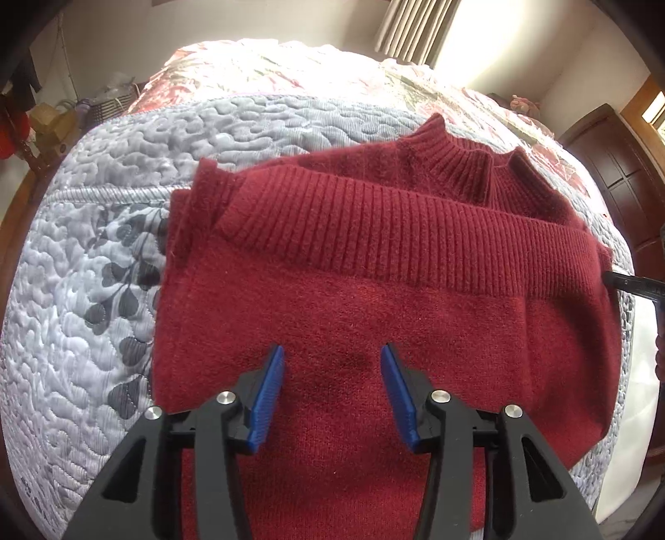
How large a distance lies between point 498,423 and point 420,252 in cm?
11.3

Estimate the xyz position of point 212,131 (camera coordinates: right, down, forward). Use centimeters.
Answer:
(-11.2, -14.0, 18.8)

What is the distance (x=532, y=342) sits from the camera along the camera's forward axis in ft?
0.495

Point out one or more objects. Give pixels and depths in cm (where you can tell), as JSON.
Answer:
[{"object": "dark red knitted wool sweater", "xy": [374, 290], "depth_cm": 14.5}, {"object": "grey quilted bedspread", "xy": [104, 216]}]

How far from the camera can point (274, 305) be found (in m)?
0.136

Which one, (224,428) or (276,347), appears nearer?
(224,428)

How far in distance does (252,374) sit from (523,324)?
0.604 ft

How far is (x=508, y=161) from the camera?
0.187 meters

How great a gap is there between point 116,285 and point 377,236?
0.611 ft

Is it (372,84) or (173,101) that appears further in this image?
(372,84)

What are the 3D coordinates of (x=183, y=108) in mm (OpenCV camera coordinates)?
(-160, -186, 190)

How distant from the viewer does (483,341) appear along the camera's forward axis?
0.476 feet

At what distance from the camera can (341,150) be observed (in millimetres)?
173

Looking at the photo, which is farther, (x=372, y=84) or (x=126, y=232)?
(x=372, y=84)

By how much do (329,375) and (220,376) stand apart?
56 millimetres

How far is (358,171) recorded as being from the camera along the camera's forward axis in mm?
173

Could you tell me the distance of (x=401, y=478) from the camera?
0.366ft

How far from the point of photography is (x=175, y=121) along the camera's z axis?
179 millimetres
